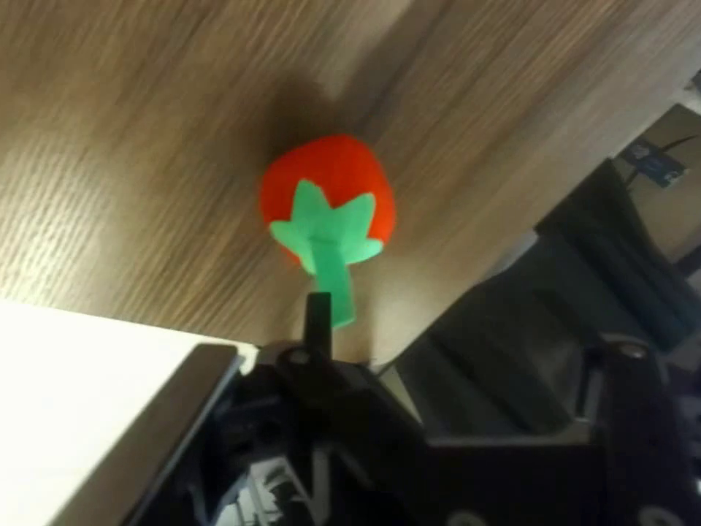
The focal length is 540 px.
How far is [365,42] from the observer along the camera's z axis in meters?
0.20

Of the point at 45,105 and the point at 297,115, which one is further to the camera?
the point at 297,115

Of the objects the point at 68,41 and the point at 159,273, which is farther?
the point at 159,273

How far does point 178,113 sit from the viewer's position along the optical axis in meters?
0.19

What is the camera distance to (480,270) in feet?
1.08

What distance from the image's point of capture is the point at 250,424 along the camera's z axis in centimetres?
10.8

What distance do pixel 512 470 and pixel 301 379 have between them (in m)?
0.05

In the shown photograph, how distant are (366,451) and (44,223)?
173 mm

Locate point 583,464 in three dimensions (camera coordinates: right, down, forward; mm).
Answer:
(38, 33, 87)

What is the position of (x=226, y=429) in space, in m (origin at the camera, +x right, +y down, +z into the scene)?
(-0.025, 0.033, 0.106)

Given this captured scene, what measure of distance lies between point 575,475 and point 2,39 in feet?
0.60

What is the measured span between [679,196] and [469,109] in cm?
125.1

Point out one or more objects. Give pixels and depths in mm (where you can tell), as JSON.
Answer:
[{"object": "red plush tomato", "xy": [334, 172], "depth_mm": 195}, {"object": "green stem", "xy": [334, 288]}]

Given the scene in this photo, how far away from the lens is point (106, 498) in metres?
0.08

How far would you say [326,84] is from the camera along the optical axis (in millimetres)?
205

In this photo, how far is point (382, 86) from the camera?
0.702 feet

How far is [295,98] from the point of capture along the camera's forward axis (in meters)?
0.20

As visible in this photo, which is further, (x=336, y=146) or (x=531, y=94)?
(x=531, y=94)
